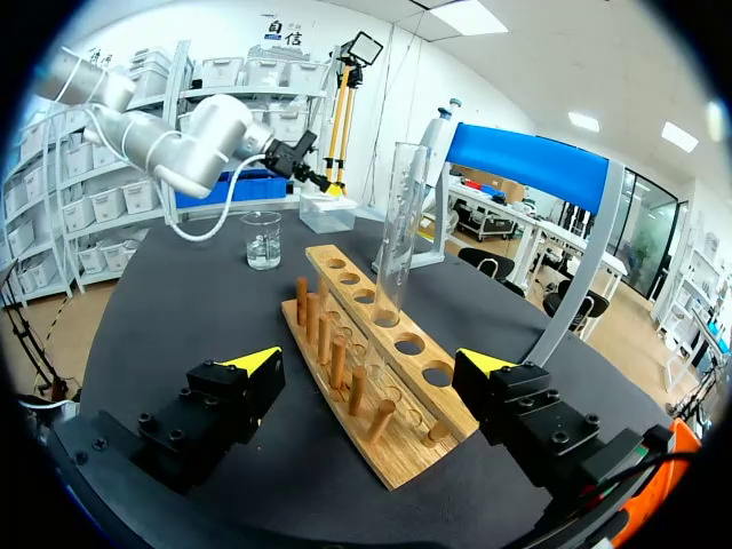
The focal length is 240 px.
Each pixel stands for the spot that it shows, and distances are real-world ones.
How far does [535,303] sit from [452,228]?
4.909 ft

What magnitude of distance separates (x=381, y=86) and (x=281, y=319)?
2755 millimetres

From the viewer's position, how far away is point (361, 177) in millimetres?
2559

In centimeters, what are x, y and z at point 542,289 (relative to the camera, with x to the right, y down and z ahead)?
(188.7, 25.1, 215.5)

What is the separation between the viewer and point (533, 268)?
98.37 inches

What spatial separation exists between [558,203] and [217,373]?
6078 mm

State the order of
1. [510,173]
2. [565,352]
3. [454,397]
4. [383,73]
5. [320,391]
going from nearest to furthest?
1. [454,397]
2. [320,391]
3. [510,173]
4. [565,352]
5. [383,73]

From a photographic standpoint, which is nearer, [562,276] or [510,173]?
[510,173]

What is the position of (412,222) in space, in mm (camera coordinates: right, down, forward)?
(24, -26, 140)

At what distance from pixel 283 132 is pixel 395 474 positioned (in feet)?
5.911

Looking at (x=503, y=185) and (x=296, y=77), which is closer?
(x=296, y=77)

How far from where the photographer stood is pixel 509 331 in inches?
12.17

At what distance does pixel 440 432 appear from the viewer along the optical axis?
133 millimetres

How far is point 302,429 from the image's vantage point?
16.3 cm

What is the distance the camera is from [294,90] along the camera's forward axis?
1.316 m

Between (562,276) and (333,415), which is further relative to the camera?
(562,276)

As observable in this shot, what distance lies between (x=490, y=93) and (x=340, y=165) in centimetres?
325.1

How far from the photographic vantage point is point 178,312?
245 millimetres

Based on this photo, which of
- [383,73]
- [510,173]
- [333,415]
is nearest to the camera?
[333,415]

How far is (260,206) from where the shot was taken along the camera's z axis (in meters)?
1.763

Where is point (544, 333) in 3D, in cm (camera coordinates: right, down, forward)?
(18.2, 7.0, 19.8)

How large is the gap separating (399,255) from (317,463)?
0.559ft

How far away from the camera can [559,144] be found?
0.605 ft
